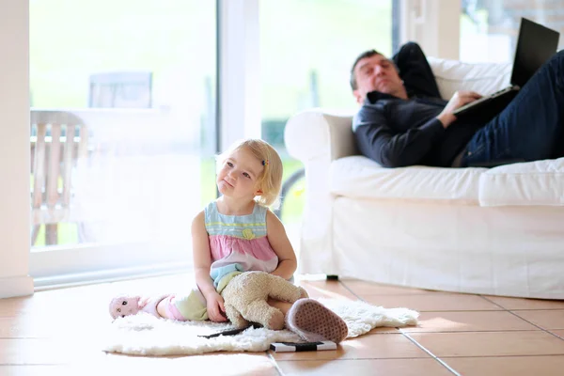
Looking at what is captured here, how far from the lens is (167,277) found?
318 cm

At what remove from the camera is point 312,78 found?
4547 millimetres

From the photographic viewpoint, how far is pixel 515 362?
1.81 meters

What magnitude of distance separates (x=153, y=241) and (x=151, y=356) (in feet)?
5.37

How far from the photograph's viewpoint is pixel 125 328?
6.88 feet

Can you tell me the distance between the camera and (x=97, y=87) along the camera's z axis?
326 cm

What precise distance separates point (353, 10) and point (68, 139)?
6.28 ft

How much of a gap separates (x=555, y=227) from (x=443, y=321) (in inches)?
21.3

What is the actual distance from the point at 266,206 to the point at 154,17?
4.90 ft

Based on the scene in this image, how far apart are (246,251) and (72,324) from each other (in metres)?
0.53

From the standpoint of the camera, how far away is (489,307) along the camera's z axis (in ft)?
8.13

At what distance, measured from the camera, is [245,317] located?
6.74 feet

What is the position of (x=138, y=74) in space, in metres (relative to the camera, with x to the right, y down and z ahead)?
(-0.62, -0.49, 3.42)

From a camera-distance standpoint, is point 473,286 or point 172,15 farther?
point 172,15

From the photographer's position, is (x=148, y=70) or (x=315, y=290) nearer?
(x=315, y=290)

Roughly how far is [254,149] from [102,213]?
128 cm

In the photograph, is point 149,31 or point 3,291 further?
point 149,31

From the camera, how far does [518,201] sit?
2537mm

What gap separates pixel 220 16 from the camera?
3721 mm

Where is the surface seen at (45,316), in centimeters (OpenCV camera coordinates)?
(-70, 38, 237)

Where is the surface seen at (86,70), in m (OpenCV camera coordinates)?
(-0.79, -0.48, 3.23)
